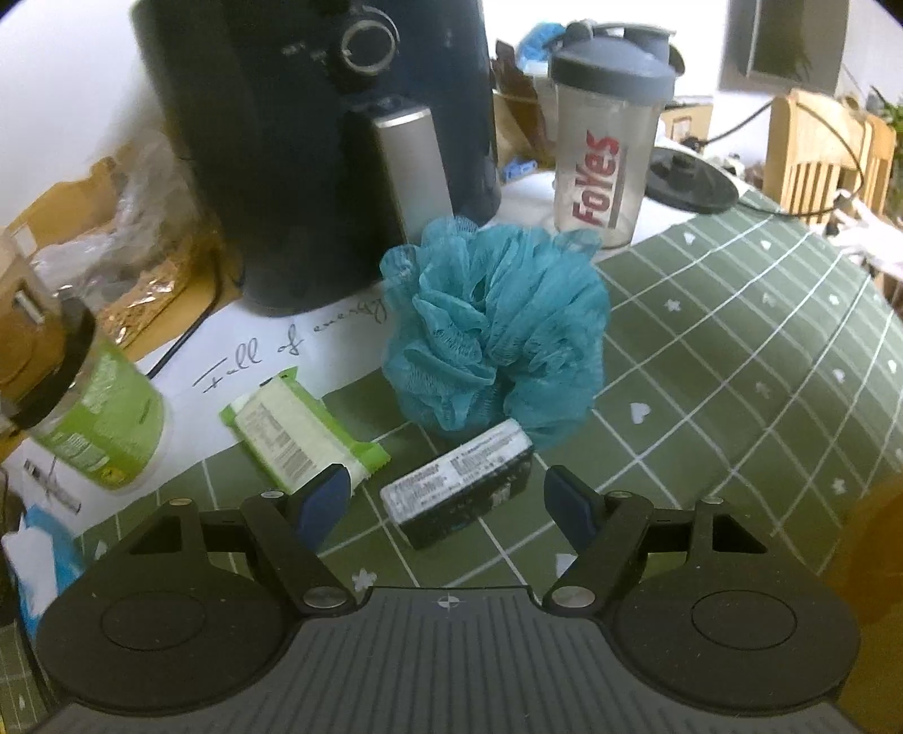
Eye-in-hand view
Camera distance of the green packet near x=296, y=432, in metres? Estimated at 0.238 metres.
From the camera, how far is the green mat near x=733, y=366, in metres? 0.258 metres from the camera.
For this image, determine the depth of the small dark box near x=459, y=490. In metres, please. Somewhere near 0.181 metres.
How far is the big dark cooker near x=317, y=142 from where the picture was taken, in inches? Approximately 8.3 inches.
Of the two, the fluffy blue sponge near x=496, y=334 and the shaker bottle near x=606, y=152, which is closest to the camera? Going with the fluffy blue sponge.
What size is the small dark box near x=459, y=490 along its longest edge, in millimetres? Around 72 millimetres long.
